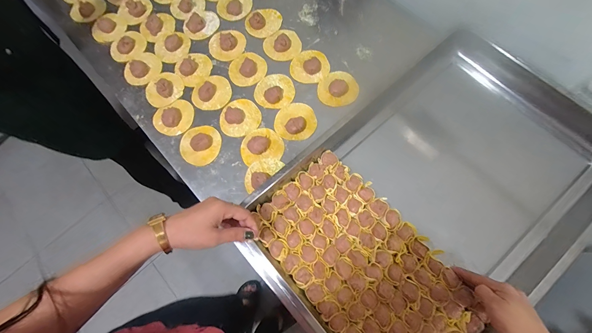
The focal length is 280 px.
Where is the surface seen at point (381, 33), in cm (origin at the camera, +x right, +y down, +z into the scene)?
(22.2, -34.3, 72.8)

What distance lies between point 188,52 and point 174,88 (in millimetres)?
95

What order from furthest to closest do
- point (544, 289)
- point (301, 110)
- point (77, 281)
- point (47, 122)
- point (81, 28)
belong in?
point (47, 122) → point (81, 28) → point (301, 110) → point (544, 289) → point (77, 281)

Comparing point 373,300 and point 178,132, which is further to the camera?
point 178,132

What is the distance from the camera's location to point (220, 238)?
1.225ft

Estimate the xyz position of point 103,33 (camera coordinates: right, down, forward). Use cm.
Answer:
(-44.6, -30.8, 65.3)

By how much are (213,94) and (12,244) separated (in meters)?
2.03

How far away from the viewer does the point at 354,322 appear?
0.41 meters

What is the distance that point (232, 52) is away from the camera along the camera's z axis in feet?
2.01

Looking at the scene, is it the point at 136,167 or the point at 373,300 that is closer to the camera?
the point at 373,300

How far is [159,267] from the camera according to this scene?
1078 mm

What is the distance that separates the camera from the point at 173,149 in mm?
554

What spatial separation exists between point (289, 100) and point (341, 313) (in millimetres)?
394

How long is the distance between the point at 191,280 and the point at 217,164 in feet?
2.59

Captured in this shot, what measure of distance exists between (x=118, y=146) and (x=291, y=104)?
1.32m

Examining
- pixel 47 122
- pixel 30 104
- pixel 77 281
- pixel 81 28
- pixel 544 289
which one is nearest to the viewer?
pixel 77 281

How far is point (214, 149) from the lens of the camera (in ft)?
1.80

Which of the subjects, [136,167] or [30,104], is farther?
[136,167]

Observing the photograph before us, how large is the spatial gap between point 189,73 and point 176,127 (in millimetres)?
125

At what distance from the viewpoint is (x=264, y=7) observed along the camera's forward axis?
0.66 meters

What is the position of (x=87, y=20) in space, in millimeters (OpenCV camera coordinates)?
(-484, -338, 653)

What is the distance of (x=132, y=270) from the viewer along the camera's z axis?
0.33 metres

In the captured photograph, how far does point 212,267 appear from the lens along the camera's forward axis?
1.16 meters
